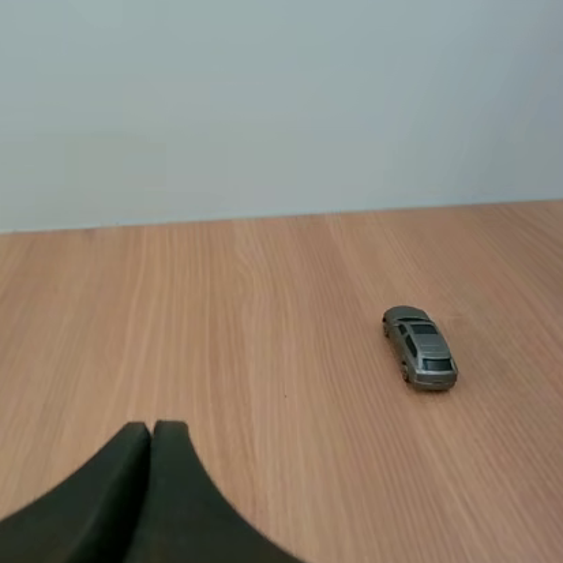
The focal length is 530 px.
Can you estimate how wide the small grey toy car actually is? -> 2.8 cm
